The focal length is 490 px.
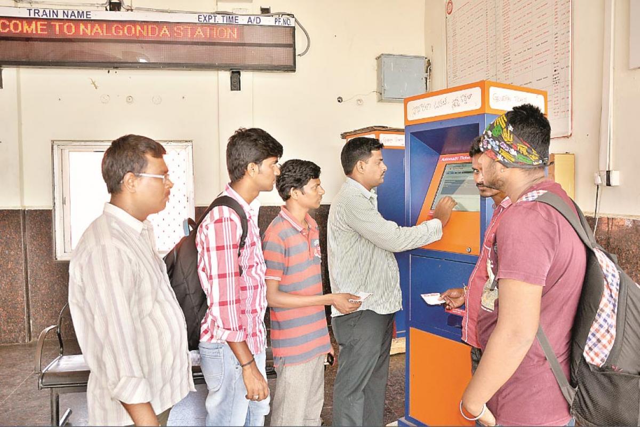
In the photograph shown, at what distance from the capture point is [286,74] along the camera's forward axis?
16.1 feet

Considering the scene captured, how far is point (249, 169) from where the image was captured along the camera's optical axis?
189cm

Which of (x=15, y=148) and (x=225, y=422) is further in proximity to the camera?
(x=15, y=148)

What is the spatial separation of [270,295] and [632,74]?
2309 mm

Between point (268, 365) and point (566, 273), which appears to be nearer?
point (566, 273)

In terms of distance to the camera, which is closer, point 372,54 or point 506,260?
point 506,260

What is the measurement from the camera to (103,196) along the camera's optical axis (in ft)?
15.5

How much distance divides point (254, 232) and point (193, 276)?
276mm

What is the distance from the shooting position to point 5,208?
455 cm

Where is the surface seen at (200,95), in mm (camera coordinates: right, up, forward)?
(-1174, 1153, 4797)

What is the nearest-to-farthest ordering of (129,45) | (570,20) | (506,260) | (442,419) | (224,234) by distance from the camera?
1. (506,260)
2. (224,234)
3. (442,419)
4. (570,20)
5. (129,45)

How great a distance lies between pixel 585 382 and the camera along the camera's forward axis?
4.69 feet

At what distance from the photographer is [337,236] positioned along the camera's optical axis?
260 cm

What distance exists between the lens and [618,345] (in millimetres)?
1403

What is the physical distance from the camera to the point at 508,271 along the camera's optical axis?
50.6 inches

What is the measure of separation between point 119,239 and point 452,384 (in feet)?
6.06

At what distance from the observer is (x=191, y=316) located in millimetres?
1799

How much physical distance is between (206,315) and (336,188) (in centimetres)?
338

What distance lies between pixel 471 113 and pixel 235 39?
2.87 metres

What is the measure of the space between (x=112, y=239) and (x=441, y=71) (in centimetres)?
418

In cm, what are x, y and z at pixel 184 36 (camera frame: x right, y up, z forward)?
(-122, 159, 441)

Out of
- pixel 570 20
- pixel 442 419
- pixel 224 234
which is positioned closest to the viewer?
pixel 224 234

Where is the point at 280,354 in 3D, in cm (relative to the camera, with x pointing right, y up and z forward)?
(-17, -61, 212)
